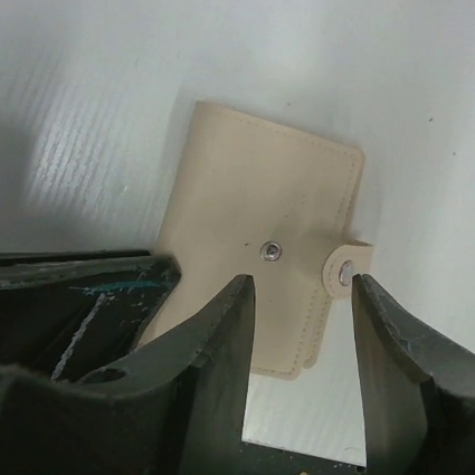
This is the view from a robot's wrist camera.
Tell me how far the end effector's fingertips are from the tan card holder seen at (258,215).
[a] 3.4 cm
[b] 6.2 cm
b
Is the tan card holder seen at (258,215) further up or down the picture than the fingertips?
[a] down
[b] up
b
